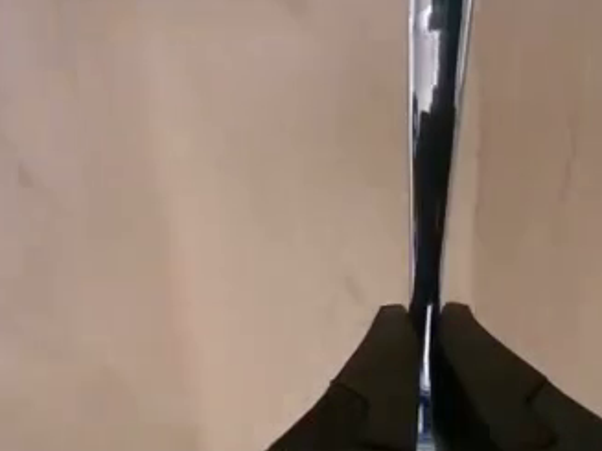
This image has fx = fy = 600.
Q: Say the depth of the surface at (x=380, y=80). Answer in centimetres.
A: The surface at (x=380, y=80) sits about 16.1cm away.
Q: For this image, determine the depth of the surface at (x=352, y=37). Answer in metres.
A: 0.159m.
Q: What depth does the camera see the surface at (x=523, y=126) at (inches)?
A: Around 6.3in.
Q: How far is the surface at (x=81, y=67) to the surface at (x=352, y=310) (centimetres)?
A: 10.4cm or so.
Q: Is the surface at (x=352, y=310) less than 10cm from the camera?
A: no
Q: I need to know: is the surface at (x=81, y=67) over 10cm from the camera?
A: yes
